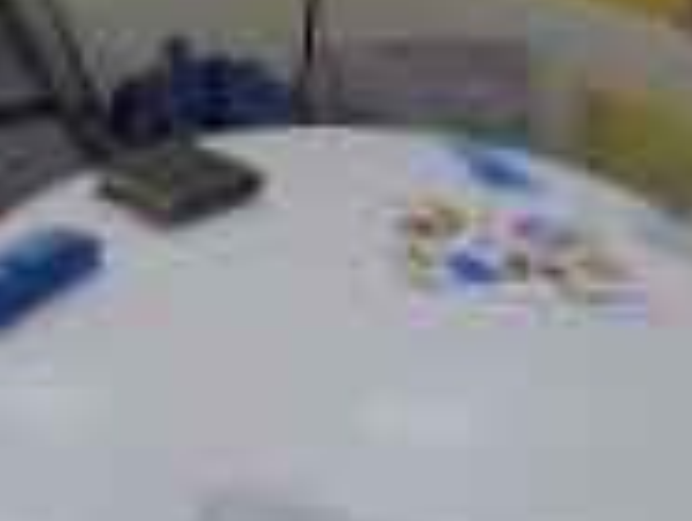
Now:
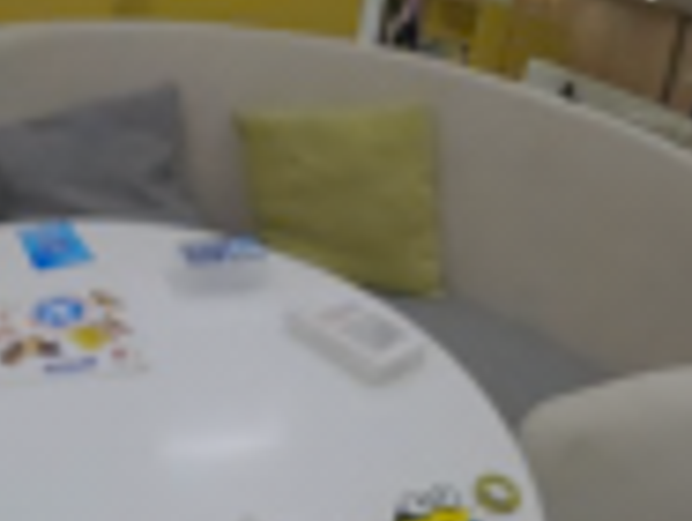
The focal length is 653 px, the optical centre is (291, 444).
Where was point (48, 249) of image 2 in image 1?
[488, 167]
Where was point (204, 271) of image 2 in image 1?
[676, 232]
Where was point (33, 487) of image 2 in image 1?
[618, 425]
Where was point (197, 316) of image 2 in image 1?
[676, 276]
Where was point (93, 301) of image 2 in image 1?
[573, 234]
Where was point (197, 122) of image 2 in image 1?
[544, 83]
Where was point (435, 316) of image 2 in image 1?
out of view
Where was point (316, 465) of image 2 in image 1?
out of view
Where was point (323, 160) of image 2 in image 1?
[672, 148]
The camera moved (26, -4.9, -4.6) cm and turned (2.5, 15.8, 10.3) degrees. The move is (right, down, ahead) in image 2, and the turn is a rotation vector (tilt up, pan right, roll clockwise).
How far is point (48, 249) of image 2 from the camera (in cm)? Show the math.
In image 1: (488, 167)
Lens distortion: too large to triangulate
Depth ≈ 70.1 cm
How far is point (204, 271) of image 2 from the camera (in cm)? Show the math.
In image 1: (676, 232)
Lens distortion: too large to triangulate
Depth ≈ 64.7 cm
